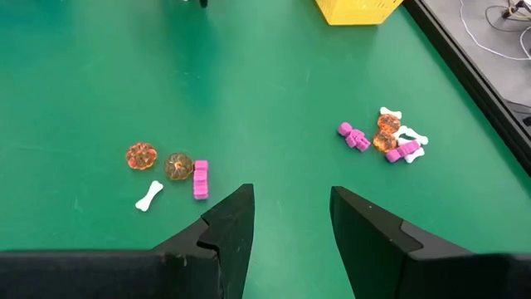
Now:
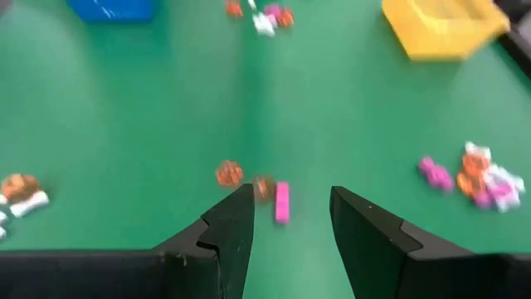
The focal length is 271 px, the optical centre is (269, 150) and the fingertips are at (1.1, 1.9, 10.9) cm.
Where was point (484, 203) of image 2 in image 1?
[396, 161]
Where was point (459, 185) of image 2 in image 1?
[374, 146]
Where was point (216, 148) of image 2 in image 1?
[123, 129]
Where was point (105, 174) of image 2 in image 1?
out of view
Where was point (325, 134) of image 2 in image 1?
[245, 106]
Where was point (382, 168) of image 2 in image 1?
[303, 135]
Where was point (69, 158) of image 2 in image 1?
out of view
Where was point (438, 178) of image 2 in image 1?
[356, 141]
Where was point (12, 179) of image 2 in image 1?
out of view
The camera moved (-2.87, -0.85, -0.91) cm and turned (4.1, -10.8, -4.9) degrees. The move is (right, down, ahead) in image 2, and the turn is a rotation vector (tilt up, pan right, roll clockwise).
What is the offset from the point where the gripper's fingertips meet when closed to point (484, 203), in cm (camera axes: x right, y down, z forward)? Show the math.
In image 1: (396, 161)
Lens distortion: small, but the point shifts too little to triangulate reliably
Estimated depth ≈ 25.1 cm
Right of the camera ≈ 20.2 cm
Down from the camera ≈ 5.0 cm
Offset = (right, down, depth) - fingertips = (20.2, 5.0, 25.1) - (1.1, 1.9, 10.9) = (19.1, 3.1, 14.2) cm
Is that point where the fingertips would close? no
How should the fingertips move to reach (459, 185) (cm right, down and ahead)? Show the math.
In image 1: (374, 146)
Lens distortion: small, but the point shifts too little to triangulate reliably
Estimated depth ≈ 26.6 cm
Right of the camera ≈ 18.8 cm
Down from the camera ≈ 3.5 cm
Offset = (right, down, depth) - fingertips = (18.8, 3.5, 26.6) - (1.1, 1.9, 10.9) = (17.7, 1.6, 15.7) cm
Is that point where the fingertips would close? no
